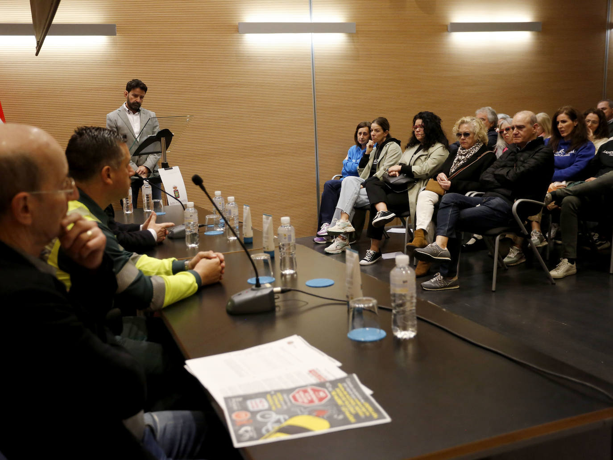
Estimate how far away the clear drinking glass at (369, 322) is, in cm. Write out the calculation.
Opposite edges: (366, 297), (366, 342)
Actual span ~ 12.2 cm
Span in the image = 342 - 297 = 45 px
Focal length ~ 540 px
Depth = focal length * actual span / span in the image = 540 * 12.2 / 45 = 146.4 cm
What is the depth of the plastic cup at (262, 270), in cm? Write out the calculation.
Opposite edges: (262, 253), (262, 284)
Actual span ~ 12.2 cm
Span in the image = 284 - 253 = 31 px
Depth = focal length * actual span / span in the image = 540 * 12.2 / 31 = 212.5 cm
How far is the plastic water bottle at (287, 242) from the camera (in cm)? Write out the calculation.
Opposite edges: (285, 216), (288, 275)
Actual span ~ 23.4 cm
Span in the image = sqrt((288 - 285)**2 + (275 - 216)**2) = 59 px
Depth = focal length * actual span / span in the image = 540 * 23.4 / 59 = 214.2 cm
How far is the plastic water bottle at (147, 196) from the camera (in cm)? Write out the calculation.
Opposite edges: (144, 180), (147, 212)
Actual span ~ 25.2 cm
Span in the image = sqrt((147 - 144)**2 + (212 - 180)**2) = 32 px
Depth = focal length * actual span / span in the image = 540 * 25.2 / 32 = 425.2 cm
